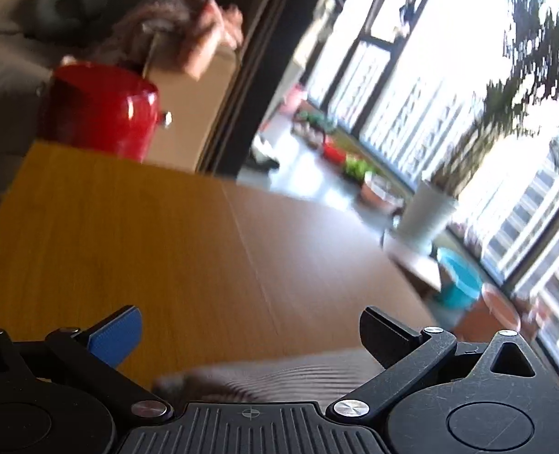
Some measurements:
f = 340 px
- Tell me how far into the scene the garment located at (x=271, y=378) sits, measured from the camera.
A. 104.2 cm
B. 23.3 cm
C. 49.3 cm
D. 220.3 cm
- B. 23.3 cm
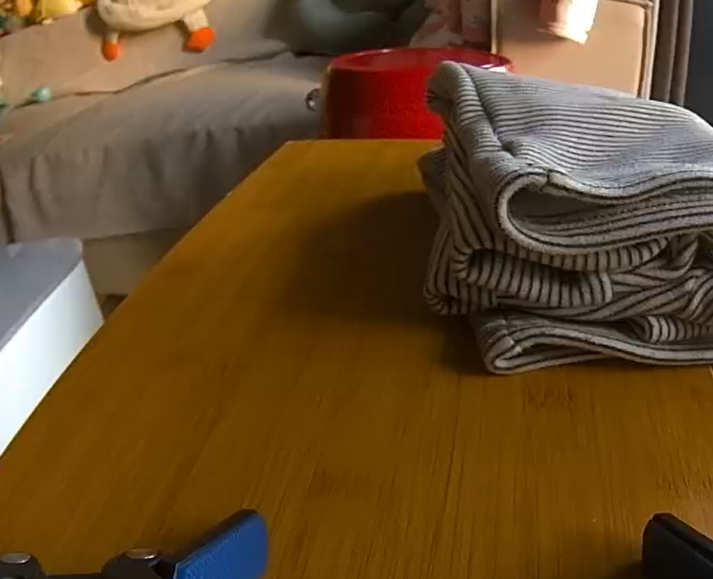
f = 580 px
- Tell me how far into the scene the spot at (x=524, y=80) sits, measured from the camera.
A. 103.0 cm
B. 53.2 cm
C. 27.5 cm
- C. 27.5 cm
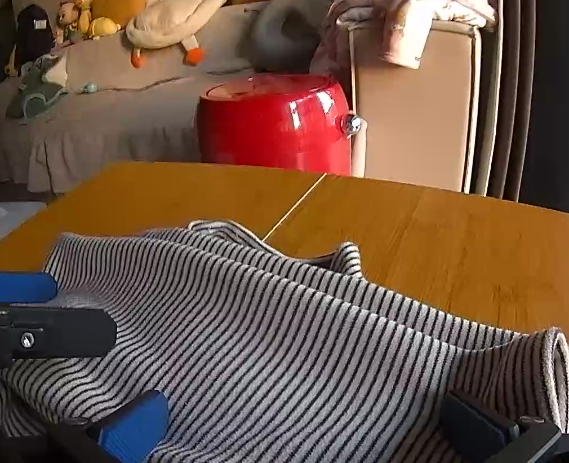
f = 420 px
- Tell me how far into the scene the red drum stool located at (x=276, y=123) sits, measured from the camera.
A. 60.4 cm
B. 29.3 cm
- A. 60.4 cm
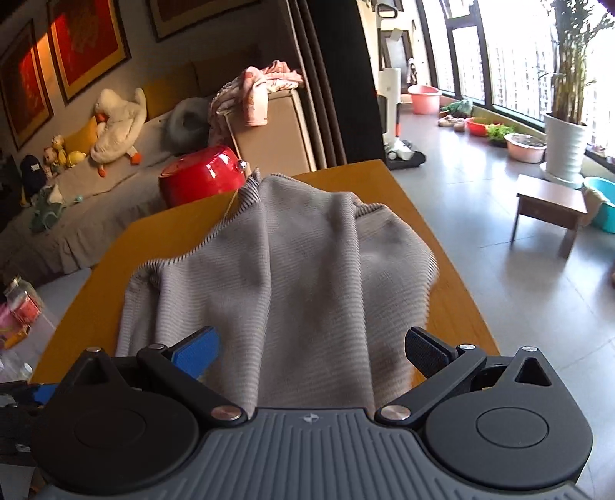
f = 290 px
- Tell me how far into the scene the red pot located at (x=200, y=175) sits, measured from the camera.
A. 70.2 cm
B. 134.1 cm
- A. 70.2 cm
